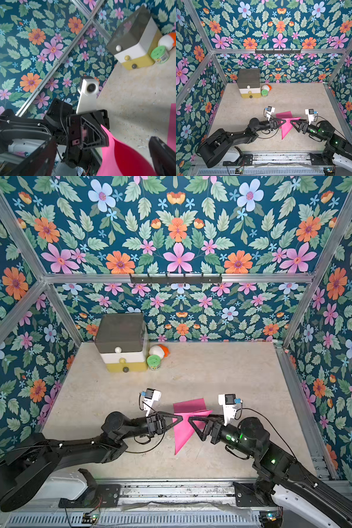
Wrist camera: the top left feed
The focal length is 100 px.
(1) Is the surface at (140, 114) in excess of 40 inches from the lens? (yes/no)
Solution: No
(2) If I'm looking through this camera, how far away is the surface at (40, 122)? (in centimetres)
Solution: 33.2 centimetres
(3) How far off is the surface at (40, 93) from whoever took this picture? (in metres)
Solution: 0.716 metres
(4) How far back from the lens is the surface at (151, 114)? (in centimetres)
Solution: 35.3 centimetres
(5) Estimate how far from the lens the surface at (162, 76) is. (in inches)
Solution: 15.5 inches
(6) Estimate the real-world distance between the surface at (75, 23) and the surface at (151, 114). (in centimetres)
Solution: 74.1 centimetres
